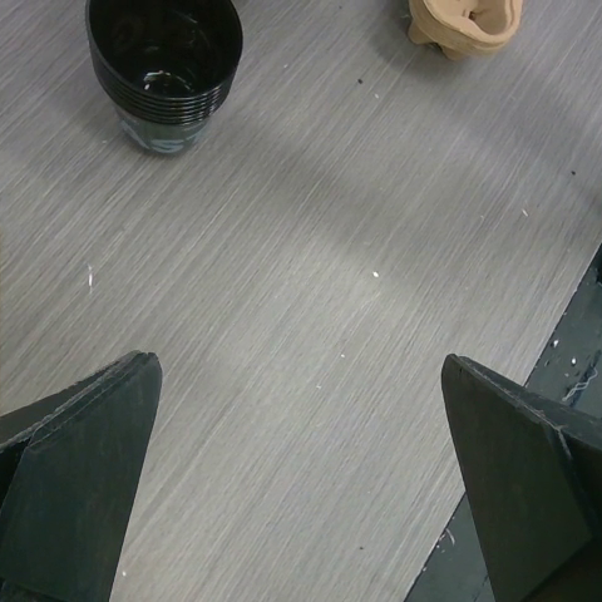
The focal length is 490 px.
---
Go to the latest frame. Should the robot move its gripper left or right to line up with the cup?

left

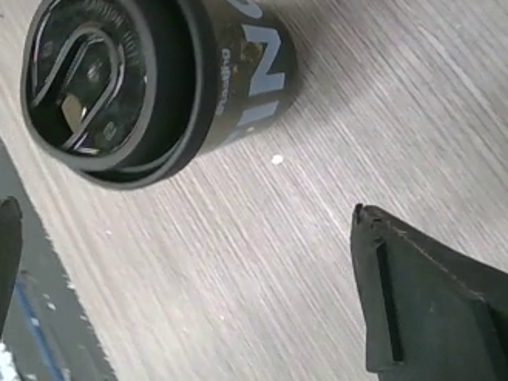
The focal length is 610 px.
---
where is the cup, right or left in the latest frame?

left

